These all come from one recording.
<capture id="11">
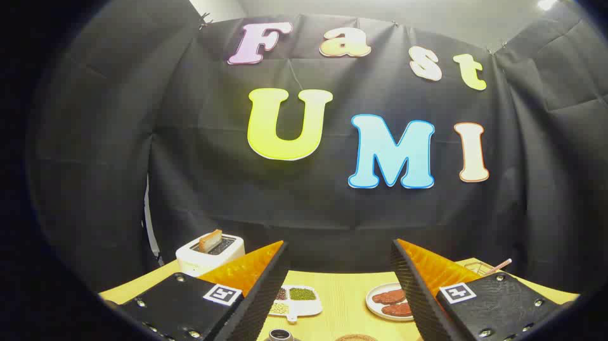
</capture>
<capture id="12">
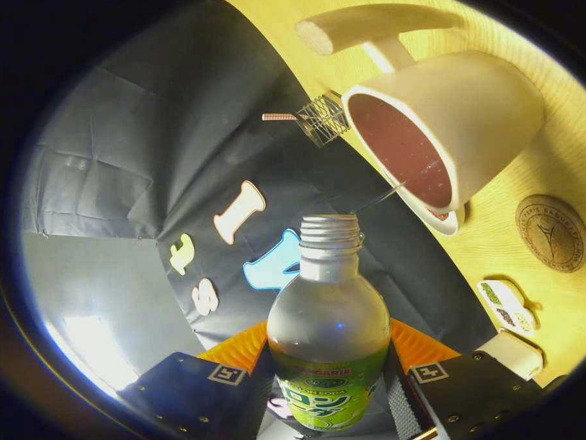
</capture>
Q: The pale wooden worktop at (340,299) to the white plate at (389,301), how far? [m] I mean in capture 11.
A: 0.130 m.
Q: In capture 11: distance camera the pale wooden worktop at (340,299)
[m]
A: 0.451 m.
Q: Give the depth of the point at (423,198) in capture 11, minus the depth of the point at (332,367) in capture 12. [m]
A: 0.588 m.
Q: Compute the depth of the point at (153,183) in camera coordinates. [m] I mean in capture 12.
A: 0.871 m.
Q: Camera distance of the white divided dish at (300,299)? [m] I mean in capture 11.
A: 0.437 m.
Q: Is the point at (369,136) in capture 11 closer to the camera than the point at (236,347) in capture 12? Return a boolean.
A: False
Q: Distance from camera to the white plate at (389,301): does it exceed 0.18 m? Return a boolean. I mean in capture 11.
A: True
